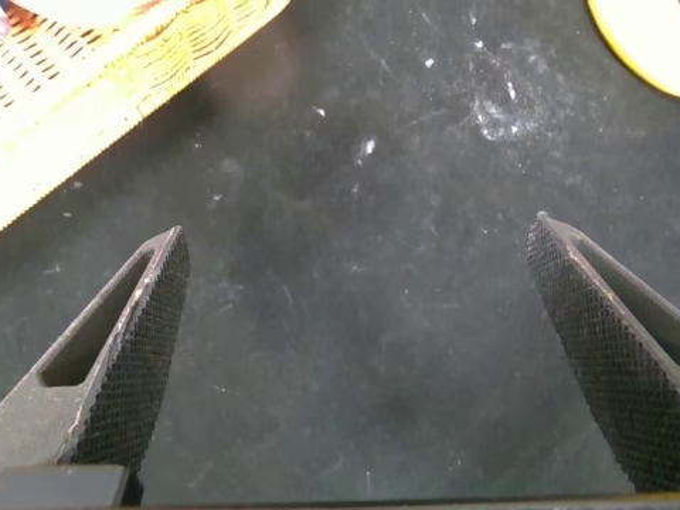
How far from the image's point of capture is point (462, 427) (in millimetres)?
266

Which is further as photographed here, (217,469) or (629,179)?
(629,179)

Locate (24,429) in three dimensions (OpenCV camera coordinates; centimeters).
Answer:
(-4.8, 2.7, 6.8)

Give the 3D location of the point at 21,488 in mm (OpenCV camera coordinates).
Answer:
(-42, 31, 59)

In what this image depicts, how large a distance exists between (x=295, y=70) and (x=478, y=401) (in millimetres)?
225

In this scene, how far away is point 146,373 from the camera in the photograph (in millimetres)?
94

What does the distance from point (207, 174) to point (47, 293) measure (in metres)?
0.109

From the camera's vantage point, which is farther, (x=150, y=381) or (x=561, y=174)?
(x=561, y=174)

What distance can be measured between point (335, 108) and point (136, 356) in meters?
0.220

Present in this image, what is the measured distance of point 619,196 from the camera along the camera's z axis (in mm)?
296

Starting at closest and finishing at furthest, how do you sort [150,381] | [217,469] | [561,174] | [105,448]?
1. [105,448]
2. [150,381]
3. [217,469]
4. [561,174]

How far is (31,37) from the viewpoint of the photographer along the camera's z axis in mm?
246

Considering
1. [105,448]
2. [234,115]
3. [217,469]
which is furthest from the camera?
[234,115]

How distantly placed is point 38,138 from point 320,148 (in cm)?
14.5

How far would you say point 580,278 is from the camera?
9.7 centimetres

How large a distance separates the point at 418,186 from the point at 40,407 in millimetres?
238

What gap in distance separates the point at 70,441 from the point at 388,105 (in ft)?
0.839

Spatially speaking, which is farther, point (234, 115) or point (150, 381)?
point (234, 115)

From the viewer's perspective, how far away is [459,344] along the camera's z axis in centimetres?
27.1

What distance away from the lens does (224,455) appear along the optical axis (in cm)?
24.7

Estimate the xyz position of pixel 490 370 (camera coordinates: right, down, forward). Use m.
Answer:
(0.088, 0.068, 0.272)

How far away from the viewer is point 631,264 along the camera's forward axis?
11.47 inches

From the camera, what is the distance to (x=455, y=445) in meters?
0.265
